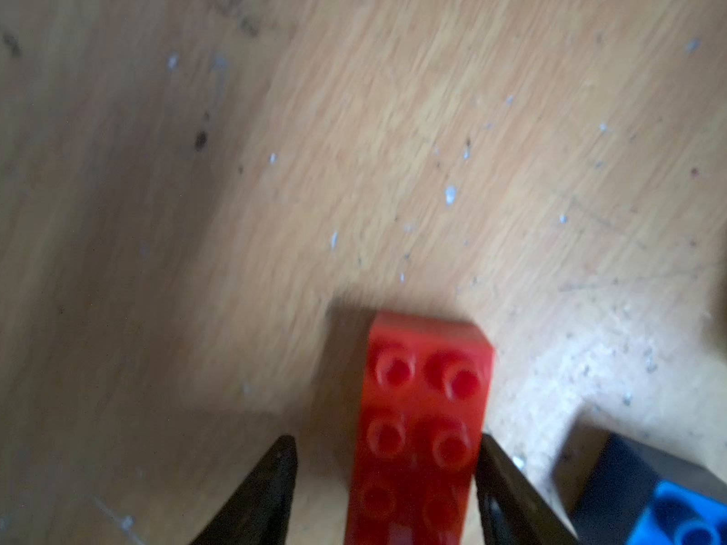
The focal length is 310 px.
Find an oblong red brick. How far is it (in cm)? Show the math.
Location: (418, 424)
Edges: (357, 427), (479, 443)
Size in the image = sqrt((479 - 357)^2 + (443 - 427)^2) = 123 px
Real size: about 3.1 cm
Distance from the camera = focal length * real size / size in the image = 310 * 3.1 / 123 = 7.8 cm
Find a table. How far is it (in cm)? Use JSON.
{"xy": [167, 189], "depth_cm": 9.3}
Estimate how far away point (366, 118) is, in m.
0.087
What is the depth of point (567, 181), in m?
0.086
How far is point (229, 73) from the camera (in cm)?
8.8
